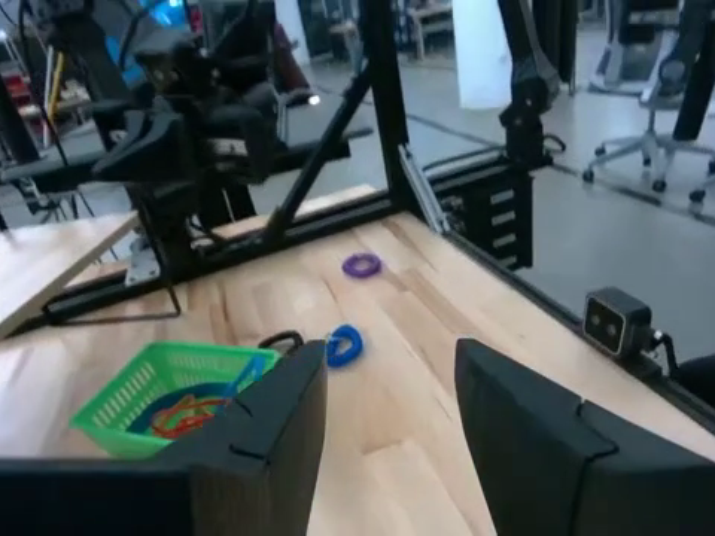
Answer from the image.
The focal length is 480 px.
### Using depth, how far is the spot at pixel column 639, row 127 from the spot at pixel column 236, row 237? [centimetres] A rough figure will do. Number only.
320

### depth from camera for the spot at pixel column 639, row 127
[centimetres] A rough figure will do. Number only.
311

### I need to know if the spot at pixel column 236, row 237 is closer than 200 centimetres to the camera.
Yep.

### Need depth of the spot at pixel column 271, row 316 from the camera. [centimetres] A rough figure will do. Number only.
58

